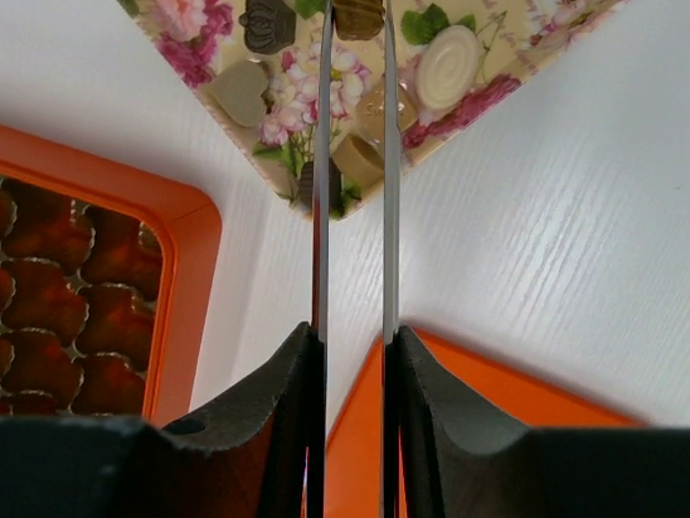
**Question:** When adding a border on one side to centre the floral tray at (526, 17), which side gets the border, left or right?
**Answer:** right

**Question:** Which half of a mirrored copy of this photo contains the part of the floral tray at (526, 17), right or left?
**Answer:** left

